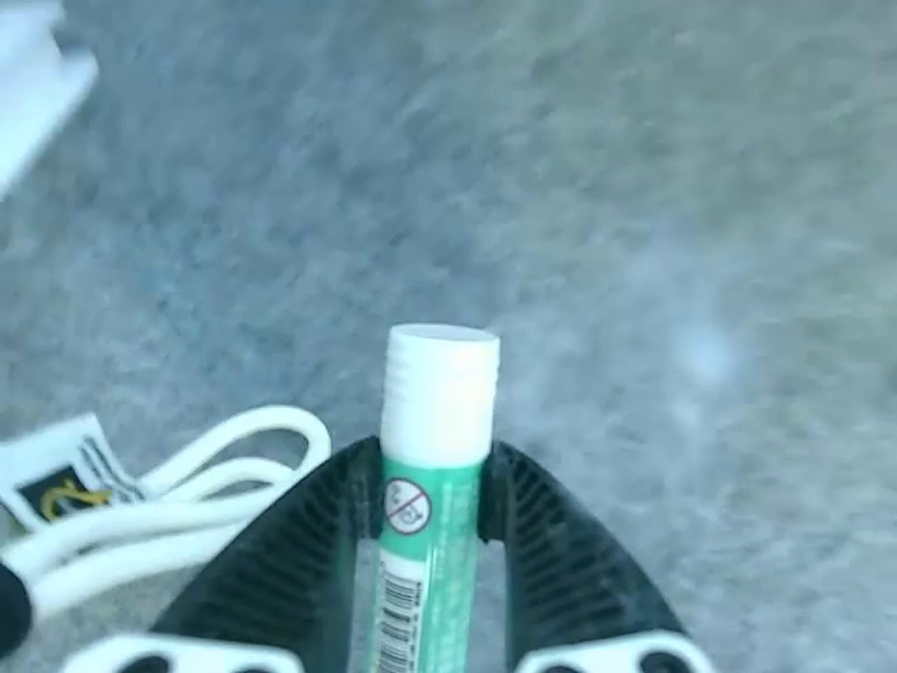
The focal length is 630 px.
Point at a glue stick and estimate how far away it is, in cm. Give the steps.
Position in the image: (439, 400)
Opposite edges: (384, 496), (477, 504)
Size in pixels = √((477 - 384)² + (504 - 496)²) = 93 px
Real size ≈ 1.8 cm
Depth = focal length × real size / size in pixels = 630 × 1.8 / 93 = 12.2 cm
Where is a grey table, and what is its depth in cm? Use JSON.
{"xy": [672, 209], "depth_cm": 17.4}
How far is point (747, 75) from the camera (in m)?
0.170
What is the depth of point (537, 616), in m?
0.085
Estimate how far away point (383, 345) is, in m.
0.183
